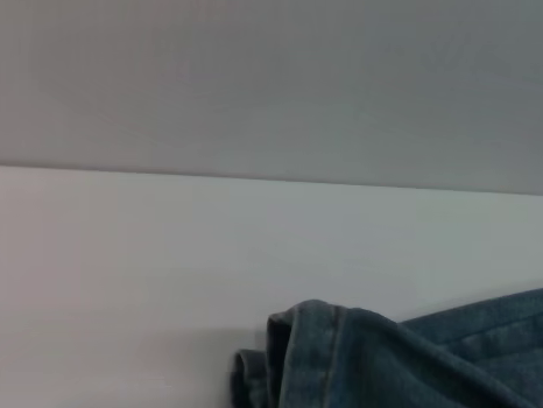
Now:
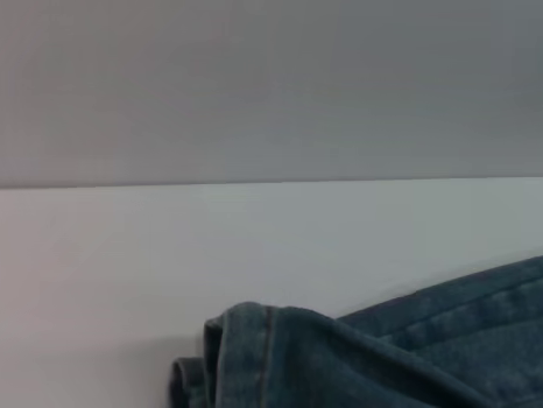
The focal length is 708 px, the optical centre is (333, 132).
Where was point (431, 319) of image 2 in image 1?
[487, 333]
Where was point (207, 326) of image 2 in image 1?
[272, 321]
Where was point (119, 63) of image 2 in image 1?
[193, 51]
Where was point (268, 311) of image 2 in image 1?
[336, 311]
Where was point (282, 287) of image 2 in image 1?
[335, 288]
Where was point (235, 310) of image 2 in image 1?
[305, 307]
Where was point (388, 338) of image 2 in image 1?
[445, 348]
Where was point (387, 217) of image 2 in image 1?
[439, 227]
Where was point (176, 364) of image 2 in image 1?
[238, 355]
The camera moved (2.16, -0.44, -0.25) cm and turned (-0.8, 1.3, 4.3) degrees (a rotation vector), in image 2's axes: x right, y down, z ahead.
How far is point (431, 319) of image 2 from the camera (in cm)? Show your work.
Same point in image 1: (487, 333)
Lens distortion: small
Corrected for the turn = (487, 333) rotated by (0.8, -1.3, -4.3) degrees = (484, 310)
Shift in x = 484 - 431 = 53 px
Pixels from centre = 484 - 333 = 151 px
Depth = (focal length * move right - pixels from centre * move ahead) / shift = (708 * 2.16 - 151 * (-0.25)) / 53 = (1529.28 - (-37.75)) / 53 = 1567.03 / 53 = 29.6 cm
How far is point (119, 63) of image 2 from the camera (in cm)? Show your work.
Same point in image 1: (193, 51)
Lens distortion: small
Corrected for the turn = (193, 51) rotated by (0.8, -1.3, -4.3) degrees = (170, 52)
Shift in x = 170 - 119 = 51 px
Pixels from centre = 170 - 333 = -163 px
Depth = (focal length * move right - pixels from centre * move ahead) / shift = (708 * 2.16 - (-163) * (-0.25)) / 51 = (1529.28 - 40.75) / 51 = 1488.53 / 51 = 29.2 cm
